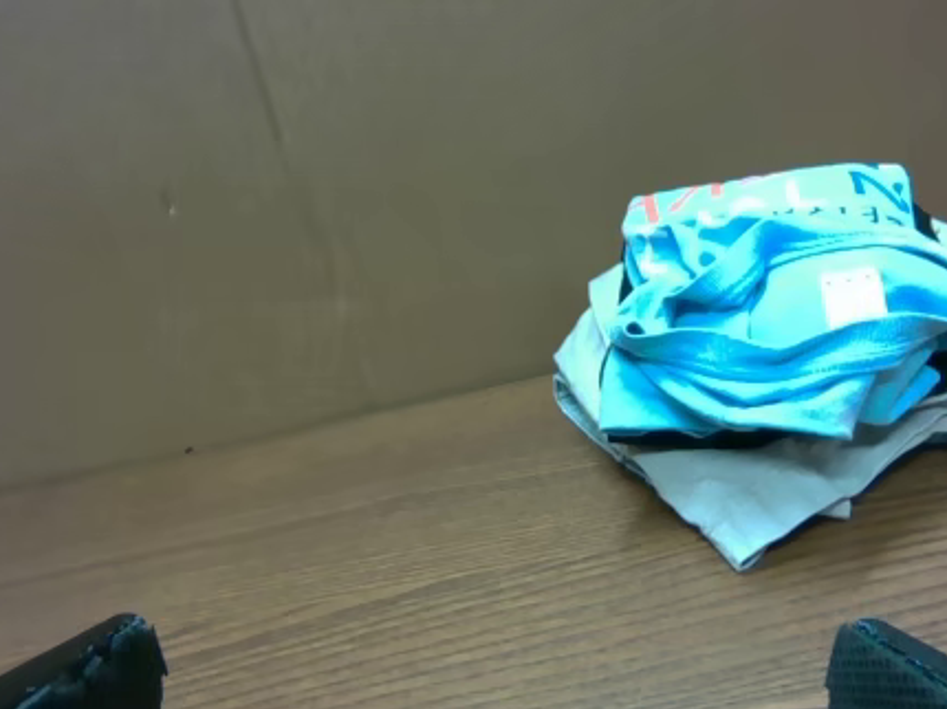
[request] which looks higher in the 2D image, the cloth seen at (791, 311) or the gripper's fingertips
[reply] The cloth seen at (791, 311)
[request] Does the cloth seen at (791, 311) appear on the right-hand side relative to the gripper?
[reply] Yes
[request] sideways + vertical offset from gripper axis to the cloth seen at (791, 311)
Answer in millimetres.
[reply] Right 139 mm; down 33 mm
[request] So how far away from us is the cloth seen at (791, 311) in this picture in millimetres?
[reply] 336 mm
